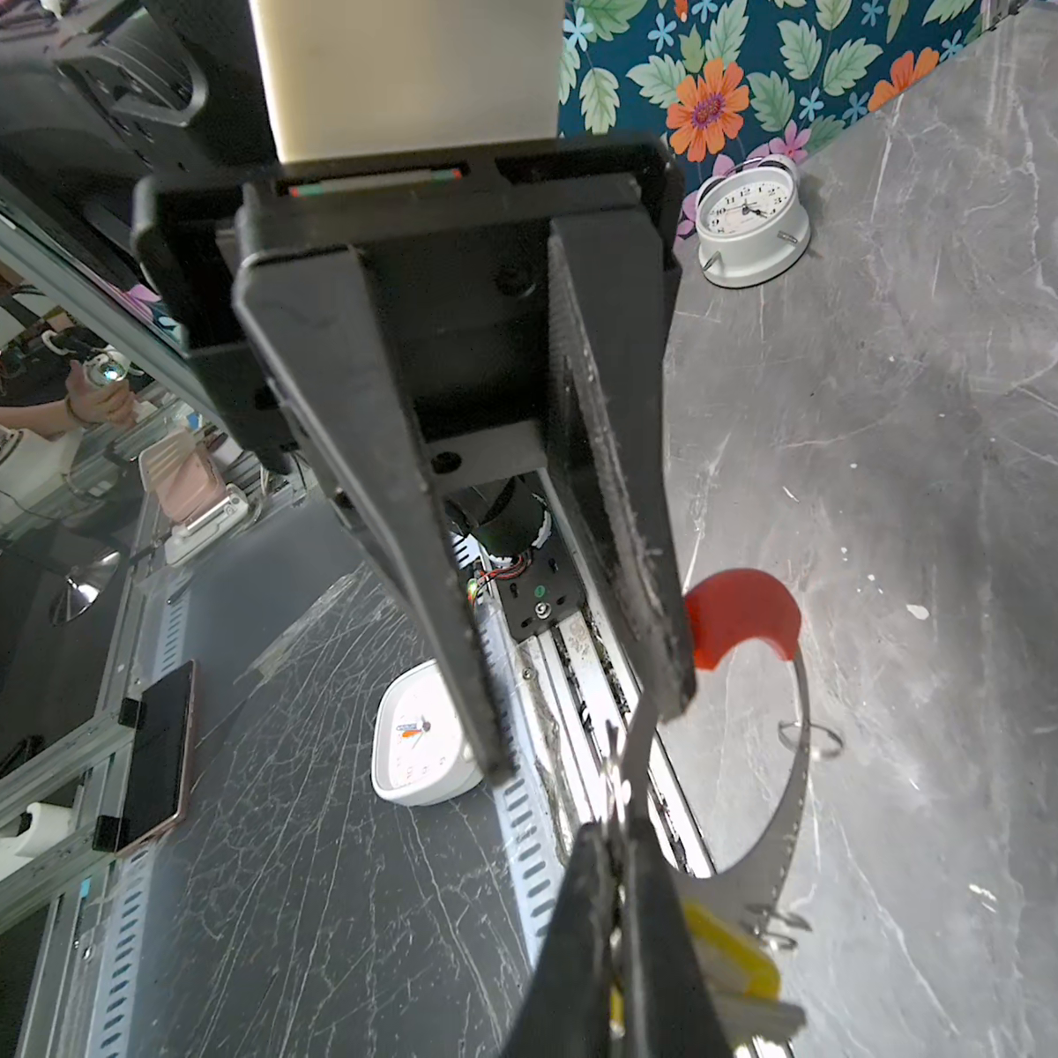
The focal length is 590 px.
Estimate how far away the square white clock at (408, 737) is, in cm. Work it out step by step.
True span: about 9.3 cm
Opposite edges: (388, 687), (436, 803)
Apparent span = sqrt((436 - 388)^2 + (803 - 687)^2) = 126 px
Distance = focal length * true span / apparent span = 590 * 9.3 / 126 = 43.5 cm
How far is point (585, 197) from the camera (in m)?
0.12
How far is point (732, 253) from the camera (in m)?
0.60
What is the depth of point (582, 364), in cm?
10.6
